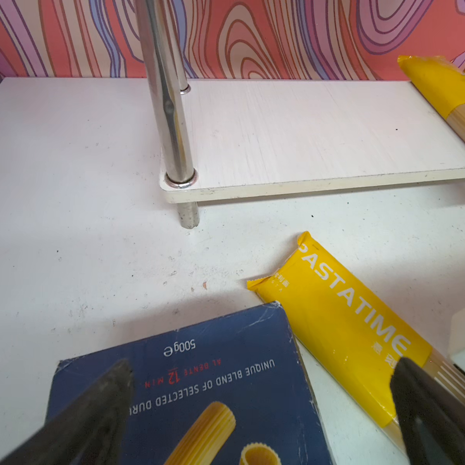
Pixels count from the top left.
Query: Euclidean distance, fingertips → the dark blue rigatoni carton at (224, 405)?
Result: 2.8 inches
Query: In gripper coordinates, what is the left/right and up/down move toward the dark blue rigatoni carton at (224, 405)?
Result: left 0.8 inches, down 2.4 inches
